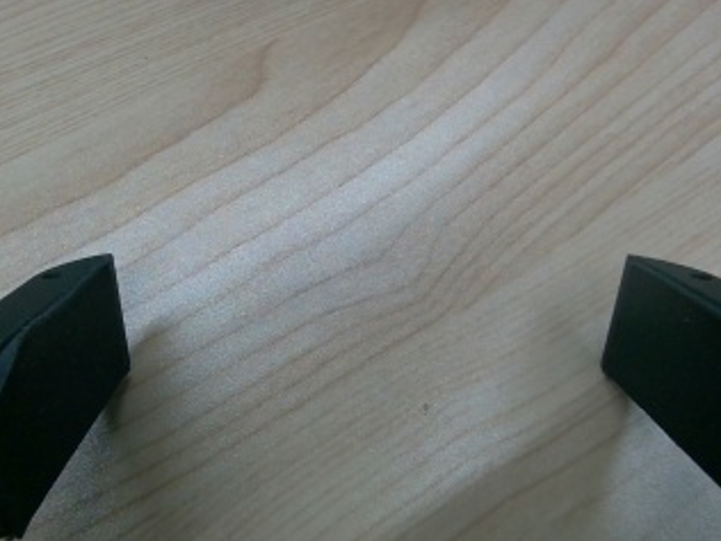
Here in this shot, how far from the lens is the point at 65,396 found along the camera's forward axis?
0.235ft

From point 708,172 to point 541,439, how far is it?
0.103 m

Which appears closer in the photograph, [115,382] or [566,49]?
[115,382]

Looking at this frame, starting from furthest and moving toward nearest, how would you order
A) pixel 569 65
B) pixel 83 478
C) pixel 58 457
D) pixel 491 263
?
pixel 569 65, pixel 491 263, pixel 83 478, pixel 58 457

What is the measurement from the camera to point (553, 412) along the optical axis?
0.416 ft

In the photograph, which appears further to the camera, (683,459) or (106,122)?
(106,122)

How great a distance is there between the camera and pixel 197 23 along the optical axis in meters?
0.172

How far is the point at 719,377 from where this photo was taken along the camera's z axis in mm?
77

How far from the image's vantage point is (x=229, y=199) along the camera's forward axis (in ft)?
0.471

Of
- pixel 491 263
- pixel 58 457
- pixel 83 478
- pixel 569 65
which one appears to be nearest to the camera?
pixel 58 457

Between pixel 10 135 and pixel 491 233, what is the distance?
0.492 feet

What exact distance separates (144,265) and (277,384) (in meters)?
0.050

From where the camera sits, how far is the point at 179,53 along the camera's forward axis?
165 mm

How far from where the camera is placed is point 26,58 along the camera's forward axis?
158 mm

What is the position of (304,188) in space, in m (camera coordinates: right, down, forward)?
(-0.017, -0.025, 0.148)

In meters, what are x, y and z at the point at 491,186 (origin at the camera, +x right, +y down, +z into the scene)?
(0.039, -0.025, 0.153)

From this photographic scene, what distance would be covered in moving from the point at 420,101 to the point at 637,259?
0.308ft

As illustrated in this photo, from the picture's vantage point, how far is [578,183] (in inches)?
6.14

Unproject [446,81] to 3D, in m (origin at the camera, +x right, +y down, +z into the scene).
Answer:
(0.028, -0.064, 0.169)

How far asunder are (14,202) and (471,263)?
133 mm

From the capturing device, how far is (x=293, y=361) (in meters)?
0.126

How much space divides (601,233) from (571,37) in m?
0.080
